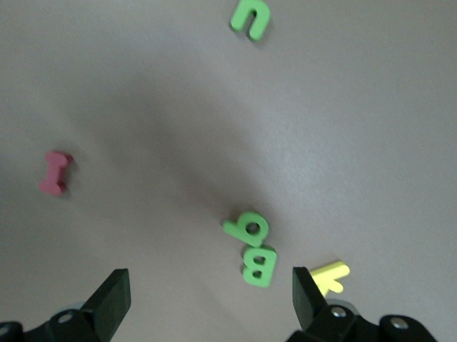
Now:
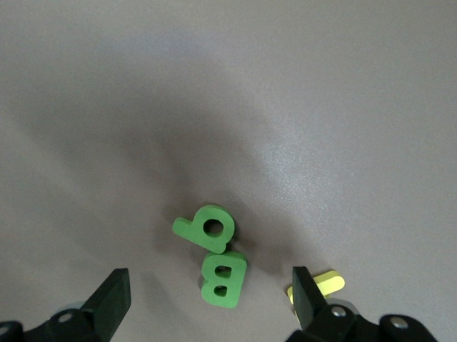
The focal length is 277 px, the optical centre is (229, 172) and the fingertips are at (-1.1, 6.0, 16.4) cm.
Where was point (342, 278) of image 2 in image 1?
[347, 266]
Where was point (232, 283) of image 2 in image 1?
[266, 269]
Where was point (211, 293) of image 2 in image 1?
[250, 275]
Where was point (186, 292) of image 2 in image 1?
[230, 275]
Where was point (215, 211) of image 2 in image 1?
[254, 217]
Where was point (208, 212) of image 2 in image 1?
[249, 217]
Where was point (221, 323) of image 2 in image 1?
[256, 298]
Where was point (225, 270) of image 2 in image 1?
[261, 259]
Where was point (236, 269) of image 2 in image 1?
[269, 259]
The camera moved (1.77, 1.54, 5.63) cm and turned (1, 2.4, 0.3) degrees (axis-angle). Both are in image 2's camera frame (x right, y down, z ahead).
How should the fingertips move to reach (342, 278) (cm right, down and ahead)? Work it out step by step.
Same point in image 1: (347, 266)
Lens distortion: small
Corrected for the turn = (347, 266) rotated by (-1, -2.4, -0.3) degrees = (335, 269)
Shift in y = 269 − 278 = -9 px, too small to triangulate
Estimated depth ≈ 15.9 cm
Right of the camera = (x − centre x) × depth ÷ focal length = (342 − 229) × 15.9 ÷ 277 = 6.5 cm
Down from the camera = (y − centre y) × depth ÷ focal length = (278 − 172) × 15.9 ÷ 277 = 6.1 cm
Offset = (right, down, depth) − fingertips = (6.5, 6.1, 15.9) − (-1.1, 6.0, 16.4) = (7.6, 0.1, -0.5) cm
Between the fingers? no
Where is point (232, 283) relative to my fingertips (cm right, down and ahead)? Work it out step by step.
Same point in image 1: (266, 269)
Lens distortion: small
Corrected for the turn = (266, 269) rotated by (-1, -2.4, -0.3) degrees = (255, 274)
Shift in x = 255 − 232 = 23 px
Pixels from centre = 255 − 229 = 26 px
Depth = (focal length × move right − pixels from centre × move ahead) ÷ shift = (277 × 1.77 − 26 × 5.63) ÷ 23 = (490.29 − 146.38) ÷ 23 = 343.91 ÷ 23 = 15.0 cm
Right of the camera = (x − centre x) × depth ÷ focal length = (232 − 229) × 15.0 ÷ 277 = 0.2 cm
Down from the camera = (y − centre y) × depth ÷ focal length = (283 − 172) × 15.0 ÷ 277 = 6.0 cm
Offset = (right, down, depth) − fingertips = (0.2, 6.0, 15.0) − (-1.1, 6.0, 16.4) = (1.3, 0.0, -1.4) cm
Between the fingers? yes
